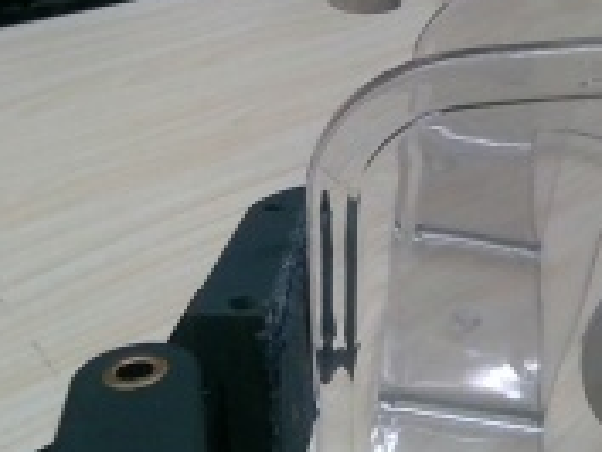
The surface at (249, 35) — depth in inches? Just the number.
17.4
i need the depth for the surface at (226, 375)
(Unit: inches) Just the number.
3.0
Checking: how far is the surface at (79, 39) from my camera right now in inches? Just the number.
17.4
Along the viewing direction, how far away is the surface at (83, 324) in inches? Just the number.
9.7
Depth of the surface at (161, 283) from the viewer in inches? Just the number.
10.3
